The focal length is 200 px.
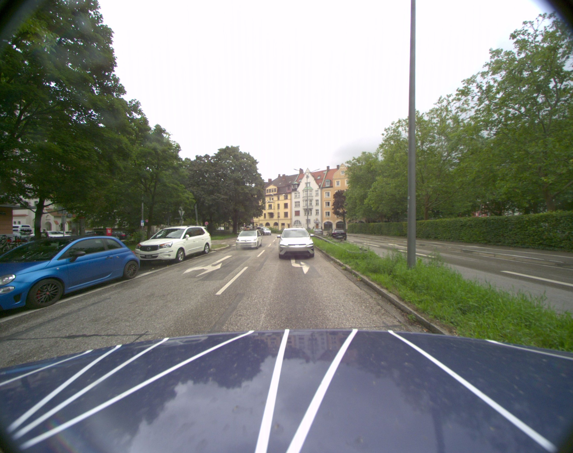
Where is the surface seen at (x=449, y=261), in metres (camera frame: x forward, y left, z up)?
(9.20, -7.38, -1.49)

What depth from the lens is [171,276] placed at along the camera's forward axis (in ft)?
24.3

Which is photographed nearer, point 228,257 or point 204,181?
point 228,257

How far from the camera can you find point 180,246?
9726mm

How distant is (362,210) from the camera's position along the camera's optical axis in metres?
35.3

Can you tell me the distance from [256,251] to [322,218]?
6145 cm

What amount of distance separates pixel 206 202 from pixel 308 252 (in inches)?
950

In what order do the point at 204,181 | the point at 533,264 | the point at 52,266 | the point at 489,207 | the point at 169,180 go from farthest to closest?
the point at 489,207 > the point at 204,181 > the point at 169,180 > the point at 533,264 > the point at 52,266

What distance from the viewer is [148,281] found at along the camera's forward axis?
265 inches

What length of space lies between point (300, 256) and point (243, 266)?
2.72 metres

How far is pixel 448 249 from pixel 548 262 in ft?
14.7

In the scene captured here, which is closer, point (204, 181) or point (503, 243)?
point (503, 243)

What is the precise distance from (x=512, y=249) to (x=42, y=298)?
1997 centimetres

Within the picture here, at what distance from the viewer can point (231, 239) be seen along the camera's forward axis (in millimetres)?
29036

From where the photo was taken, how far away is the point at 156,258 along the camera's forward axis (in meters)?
8.80

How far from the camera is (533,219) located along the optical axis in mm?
10894

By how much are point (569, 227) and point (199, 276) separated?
1690cm

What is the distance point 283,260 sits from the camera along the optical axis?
33.7ft

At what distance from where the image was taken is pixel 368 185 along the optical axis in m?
34.9

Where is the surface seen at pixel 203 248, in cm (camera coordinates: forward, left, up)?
(1225, 511, -120)

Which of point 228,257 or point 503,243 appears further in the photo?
point 503,243

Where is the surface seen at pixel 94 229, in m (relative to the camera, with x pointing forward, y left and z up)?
(39.83, 38.29, -0.04)

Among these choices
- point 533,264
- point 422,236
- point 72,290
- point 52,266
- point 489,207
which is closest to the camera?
point 52,266
